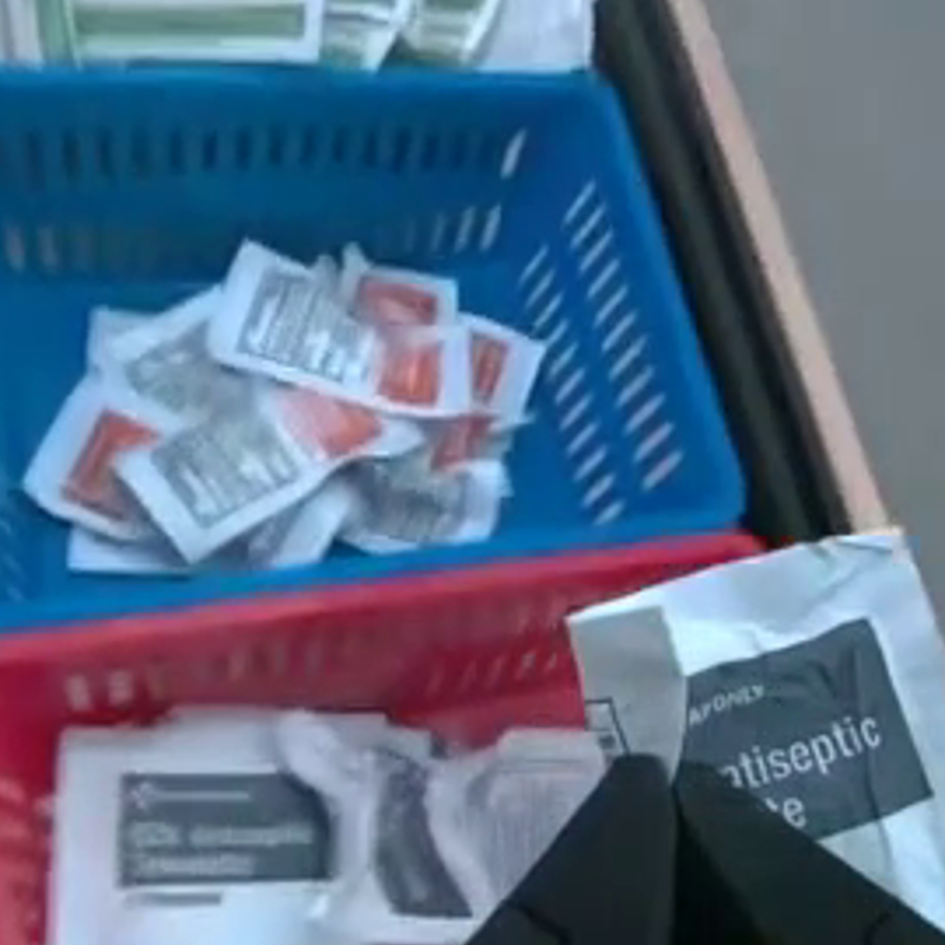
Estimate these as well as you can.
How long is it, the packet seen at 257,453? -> The actual length of the packet seen at 257,453 is close to 5.2 centimetres.
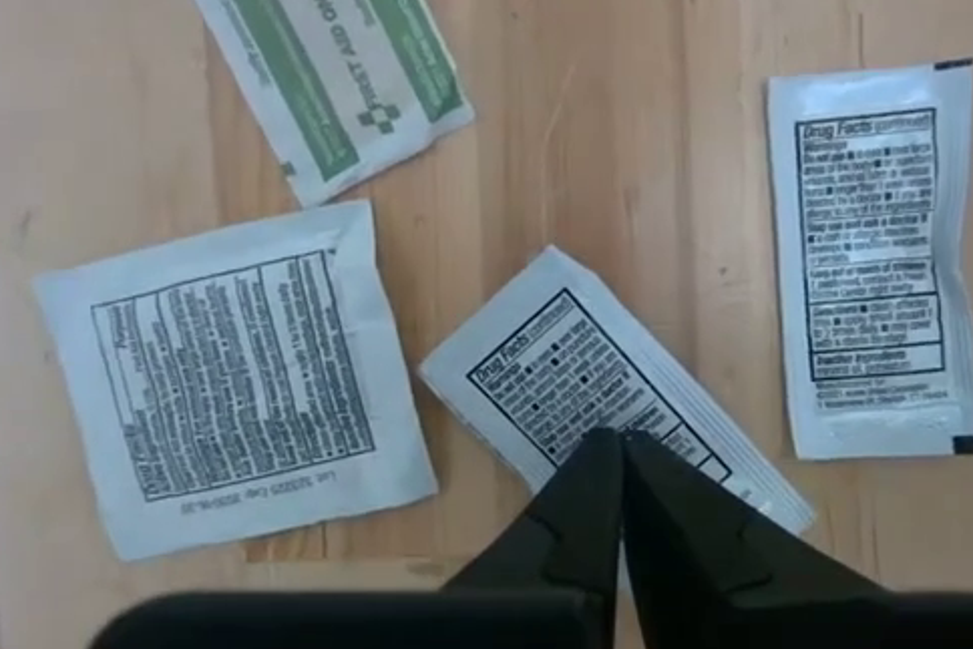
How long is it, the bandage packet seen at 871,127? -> The actual length of the bandage packet seen at 871,127 is close to 6.1 centimetres.
